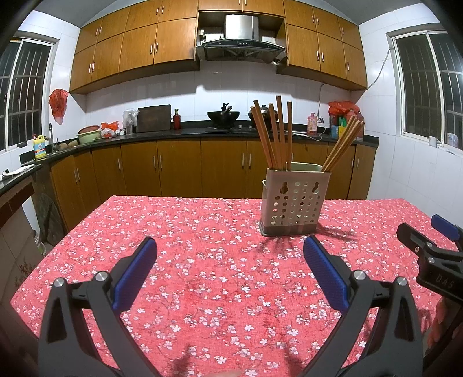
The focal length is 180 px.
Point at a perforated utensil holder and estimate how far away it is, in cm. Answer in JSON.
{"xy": [293, 197], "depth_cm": 33.5}
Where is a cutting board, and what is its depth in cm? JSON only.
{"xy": [153, 118], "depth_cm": 177.2}
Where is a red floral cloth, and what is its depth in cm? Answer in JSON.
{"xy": [227, 297], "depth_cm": 22.0}
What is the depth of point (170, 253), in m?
0.300
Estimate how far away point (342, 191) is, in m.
1.677
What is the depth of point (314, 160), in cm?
153.3
